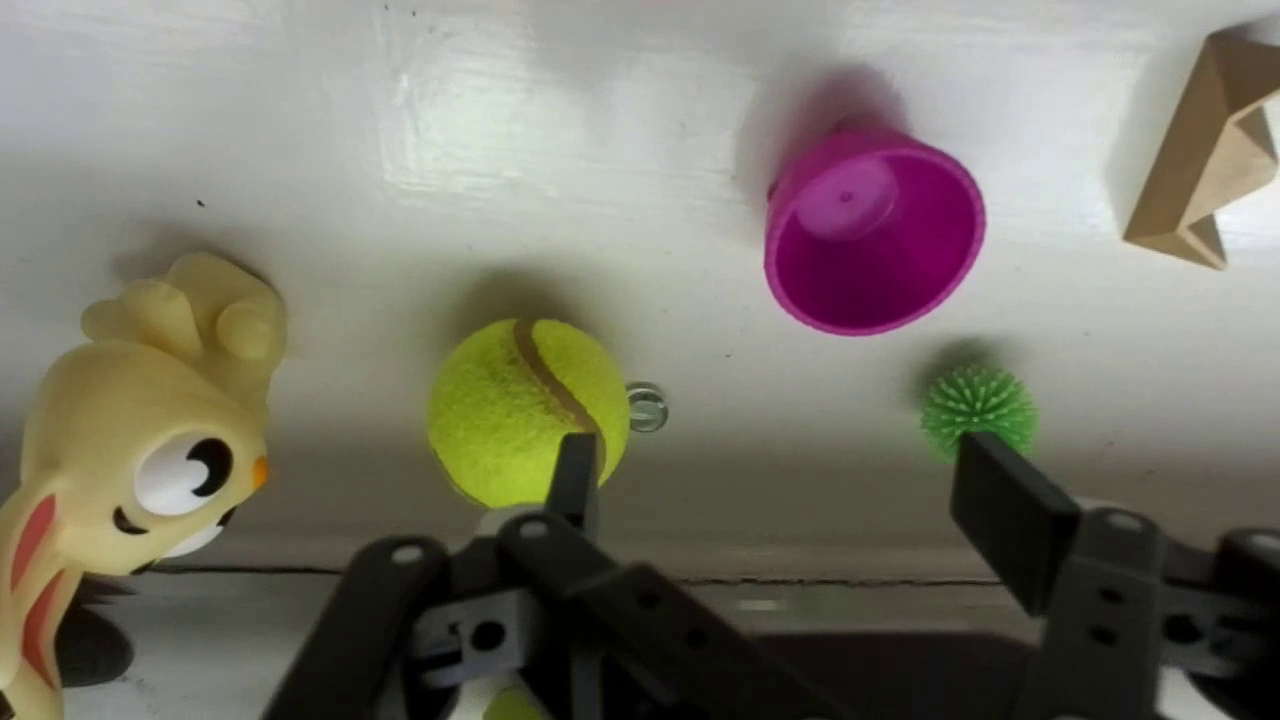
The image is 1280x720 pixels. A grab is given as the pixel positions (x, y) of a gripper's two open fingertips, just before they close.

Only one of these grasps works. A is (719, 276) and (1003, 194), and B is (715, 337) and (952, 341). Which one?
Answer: A

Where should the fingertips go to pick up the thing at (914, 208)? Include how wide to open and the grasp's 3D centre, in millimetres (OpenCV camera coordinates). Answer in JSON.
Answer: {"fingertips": [[730, 268], [984, 128]], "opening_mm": 81, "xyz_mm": [61, -49, 218]}

